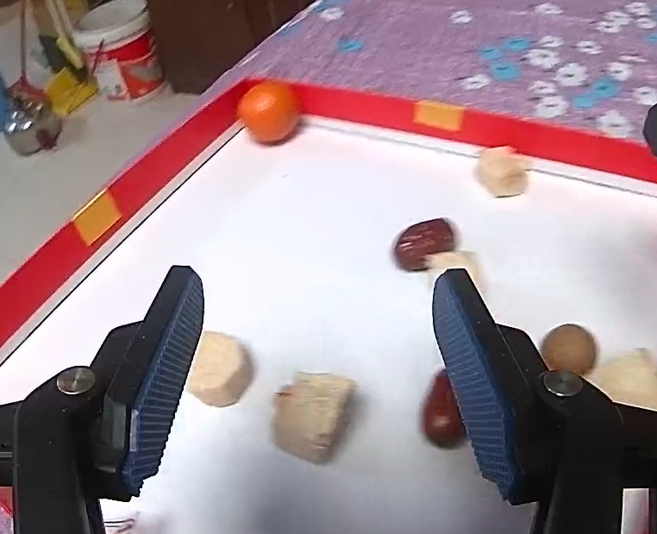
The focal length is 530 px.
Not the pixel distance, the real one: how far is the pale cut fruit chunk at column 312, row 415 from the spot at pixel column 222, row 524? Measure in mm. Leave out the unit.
52
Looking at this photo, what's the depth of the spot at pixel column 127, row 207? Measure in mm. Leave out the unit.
256
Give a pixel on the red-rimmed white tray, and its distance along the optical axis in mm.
column 167, row 186, 277 mm
